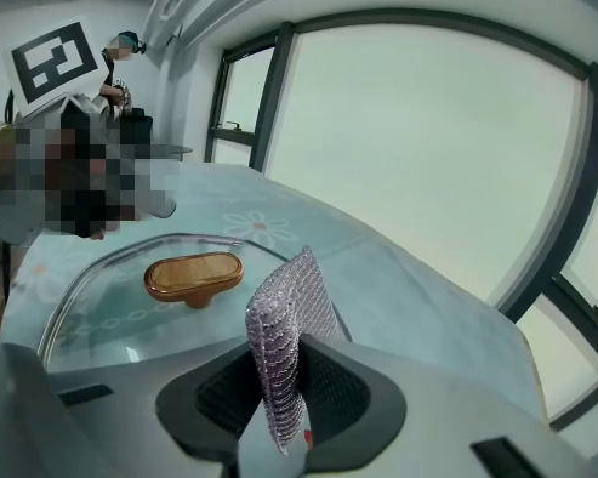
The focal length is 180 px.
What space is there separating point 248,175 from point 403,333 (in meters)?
0.77

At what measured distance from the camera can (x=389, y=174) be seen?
80.8 cm

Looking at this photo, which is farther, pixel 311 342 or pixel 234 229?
pixel 234 229

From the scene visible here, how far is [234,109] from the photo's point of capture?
1468 millimetres

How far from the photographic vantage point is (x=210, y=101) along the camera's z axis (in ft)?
5.01

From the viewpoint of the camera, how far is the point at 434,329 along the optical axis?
0.24 metres

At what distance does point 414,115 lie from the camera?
67.2 centimetres

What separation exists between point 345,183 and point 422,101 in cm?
55.5

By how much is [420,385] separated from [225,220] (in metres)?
0.37

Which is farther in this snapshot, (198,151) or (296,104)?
(198,151)

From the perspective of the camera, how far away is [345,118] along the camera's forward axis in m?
0.89

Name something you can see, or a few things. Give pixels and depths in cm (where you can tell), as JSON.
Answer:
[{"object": "knob", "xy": [194, 277], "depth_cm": 11.5}, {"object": "glass", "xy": [109, 300]}]

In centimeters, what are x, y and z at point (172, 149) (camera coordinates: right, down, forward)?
(-106.6, -78.1, 127.1)

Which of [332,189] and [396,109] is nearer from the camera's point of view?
[396,109]

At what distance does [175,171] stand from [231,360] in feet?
2.35

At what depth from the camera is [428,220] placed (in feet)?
2.41

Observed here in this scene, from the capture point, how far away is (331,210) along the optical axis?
62.4 centimetres

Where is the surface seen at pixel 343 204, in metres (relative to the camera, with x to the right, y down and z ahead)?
(0.249, -0.192, 0.998)
